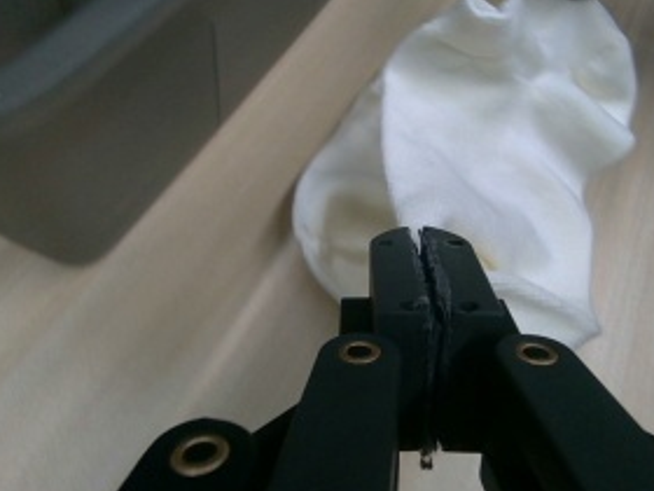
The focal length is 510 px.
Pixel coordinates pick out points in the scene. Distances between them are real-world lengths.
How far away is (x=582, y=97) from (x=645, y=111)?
0.094m

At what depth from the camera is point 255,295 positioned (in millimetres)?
166

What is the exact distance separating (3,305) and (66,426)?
4.3cm

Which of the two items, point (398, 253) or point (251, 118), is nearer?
point (398, 253)

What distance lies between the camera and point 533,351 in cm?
6.9

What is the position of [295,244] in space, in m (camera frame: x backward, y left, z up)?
(-0.176, 0.010, 0.000)

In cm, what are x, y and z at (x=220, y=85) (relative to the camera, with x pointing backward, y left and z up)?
(-17.6, 3.6, 5.5)

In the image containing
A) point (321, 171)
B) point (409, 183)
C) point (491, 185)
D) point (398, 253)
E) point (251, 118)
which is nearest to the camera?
point (398, 253)

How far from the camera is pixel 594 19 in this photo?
0.162 metres

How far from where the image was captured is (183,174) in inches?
7.28

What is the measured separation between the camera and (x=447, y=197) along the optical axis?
131 millimetres

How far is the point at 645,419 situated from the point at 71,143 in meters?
0.185

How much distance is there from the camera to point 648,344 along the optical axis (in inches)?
6.63

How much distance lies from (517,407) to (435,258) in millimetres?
35

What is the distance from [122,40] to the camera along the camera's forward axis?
107 millimetres

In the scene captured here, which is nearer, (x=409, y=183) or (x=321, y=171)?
(x=409, y=183)

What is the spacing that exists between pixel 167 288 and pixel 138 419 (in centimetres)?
3.9

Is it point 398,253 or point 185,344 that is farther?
point 185,344

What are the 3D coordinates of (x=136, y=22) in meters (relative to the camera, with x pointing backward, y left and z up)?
(-0.109, 0.040, 0.047)

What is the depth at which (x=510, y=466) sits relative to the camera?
0.218 feet

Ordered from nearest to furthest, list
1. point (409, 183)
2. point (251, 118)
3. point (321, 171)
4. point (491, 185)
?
1. point (409, 183)
2. point (491, 185)
3. point (321, 171)
4. point (251, 118)

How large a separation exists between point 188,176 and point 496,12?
0.115 metres

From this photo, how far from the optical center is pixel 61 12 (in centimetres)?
17.5
